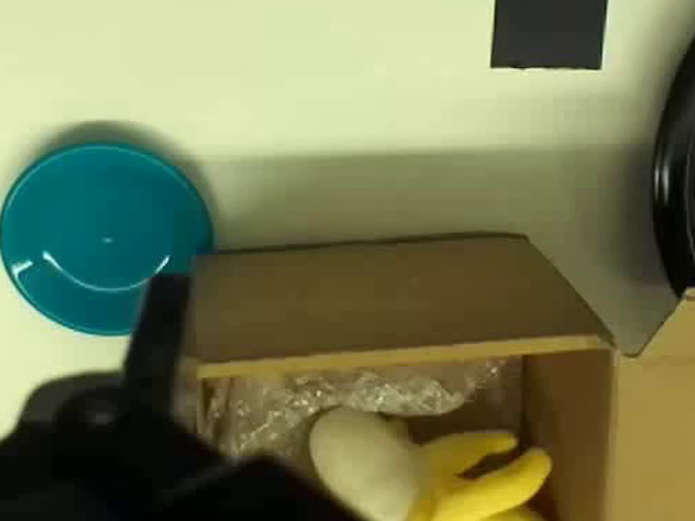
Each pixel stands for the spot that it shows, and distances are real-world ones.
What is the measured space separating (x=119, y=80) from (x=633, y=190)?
24.5 cm

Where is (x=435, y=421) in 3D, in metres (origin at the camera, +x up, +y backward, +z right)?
(-0.077, -0.509, 0.042)

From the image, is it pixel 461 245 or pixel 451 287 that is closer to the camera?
pixel 451 287

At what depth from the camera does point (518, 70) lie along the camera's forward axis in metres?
0.47

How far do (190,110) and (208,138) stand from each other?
16 millimetres

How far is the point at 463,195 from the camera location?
0.49m

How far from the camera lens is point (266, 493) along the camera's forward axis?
0.10m

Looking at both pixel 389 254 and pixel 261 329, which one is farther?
pixel 389 254

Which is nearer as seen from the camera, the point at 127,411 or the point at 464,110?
the point at 127,411

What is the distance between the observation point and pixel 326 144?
1.548ft

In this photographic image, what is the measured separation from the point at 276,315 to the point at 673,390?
6.62 inches

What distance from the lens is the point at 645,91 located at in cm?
47.5

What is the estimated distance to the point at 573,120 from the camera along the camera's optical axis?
477mm

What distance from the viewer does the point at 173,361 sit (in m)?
0.13

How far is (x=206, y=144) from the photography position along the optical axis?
46.7 cm

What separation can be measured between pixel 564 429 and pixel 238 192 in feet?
0.59

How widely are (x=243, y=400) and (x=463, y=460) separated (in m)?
0.10

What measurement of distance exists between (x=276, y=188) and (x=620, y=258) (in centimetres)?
16.9

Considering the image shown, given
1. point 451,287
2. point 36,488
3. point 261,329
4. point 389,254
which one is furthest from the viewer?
point 389,254

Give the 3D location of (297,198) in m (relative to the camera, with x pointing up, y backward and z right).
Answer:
(0.030, -0.480, -0.024)

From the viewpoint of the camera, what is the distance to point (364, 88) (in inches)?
18.26

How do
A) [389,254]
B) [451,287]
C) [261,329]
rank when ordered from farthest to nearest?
[389,254] > [451,287] > [261,329]

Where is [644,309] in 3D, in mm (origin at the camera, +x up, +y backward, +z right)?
(-23, -512, 143)
